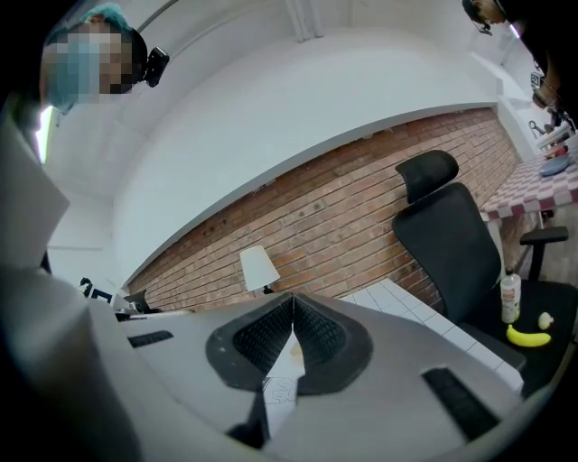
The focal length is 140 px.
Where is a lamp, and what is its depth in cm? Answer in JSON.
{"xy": [259, 272], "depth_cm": 55.4}
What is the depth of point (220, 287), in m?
0.78
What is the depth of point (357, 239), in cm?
61.3
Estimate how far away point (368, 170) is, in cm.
62.2
